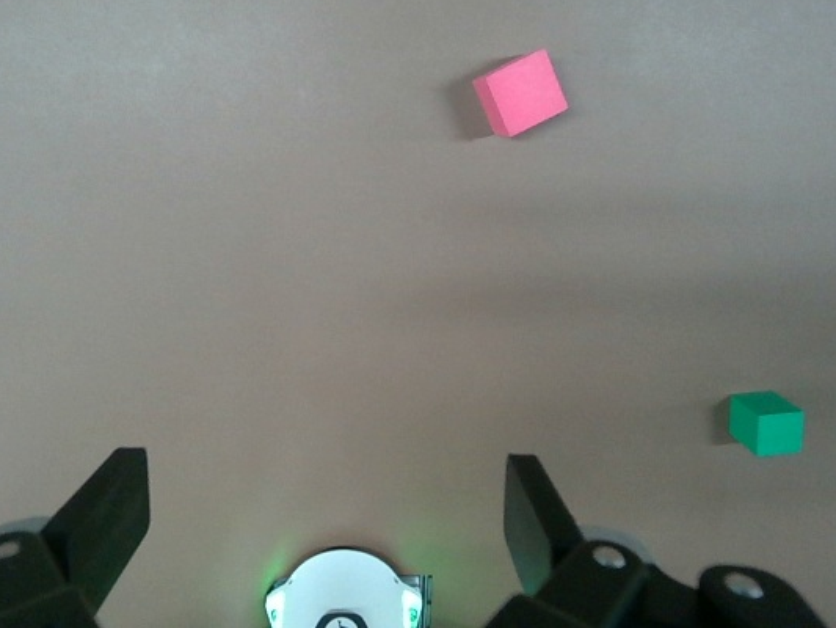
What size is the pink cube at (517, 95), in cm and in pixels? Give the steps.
Real span ≈ 6.9 cm
Edge pixels: (485, 109), (558, 79)
Span in the image = √((558 - 485)² + (109 - 79)²) = 79 px
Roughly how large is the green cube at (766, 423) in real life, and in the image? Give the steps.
Real span ≈ 6.9 cm
Edge pixels: (766, 391), (766, 454)
Span in the image = 454 - 391 = 63 px
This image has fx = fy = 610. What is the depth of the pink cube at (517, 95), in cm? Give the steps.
Depth = focal length × real span / span in the image = 610 × 6.9 / 79 = 53.3 cm
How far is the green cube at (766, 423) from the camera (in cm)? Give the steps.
Depth = focal length × real span / span in the image = 610 × 6.9 / 63 = 66.8 cm
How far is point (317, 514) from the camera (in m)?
0.714
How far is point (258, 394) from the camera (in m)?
0.677
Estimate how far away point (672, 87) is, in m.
0.608
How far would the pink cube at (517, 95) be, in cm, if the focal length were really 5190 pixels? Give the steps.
Depth = focal length × real span / span in the image = 5190 × 6.9 / 79 = 453.3 cm
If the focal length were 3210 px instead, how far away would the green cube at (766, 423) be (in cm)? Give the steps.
Depth = focal length × real span / span in the image = 3210 × 6.9 / 63 = 351.6 cm
